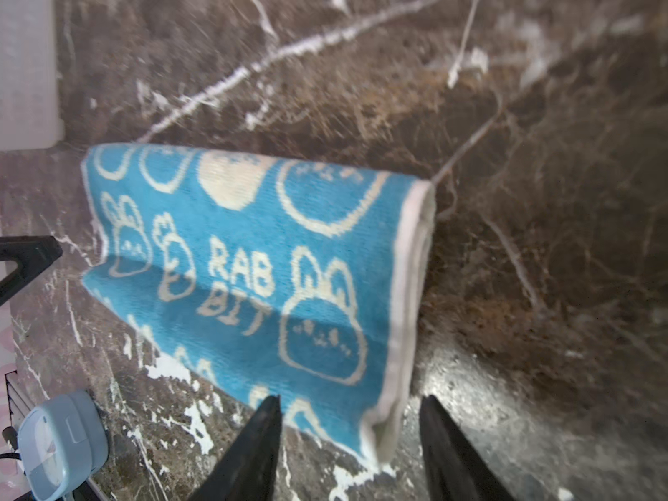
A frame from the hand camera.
Q: From where this photo was taken, how far away is the pale blue clock seen at (62, 443)? A rough figure will do.
A: Approximately 0.30 m
Q: What is the distance between the camera and the spot at pixel (186, 297)? A rough figure will do.
A: Approximately 0.18 m
Q: How far is the spot at pixel (280, 138) from me, looking through this camera? A rough figure will do.
A: Approximately 0.15 m
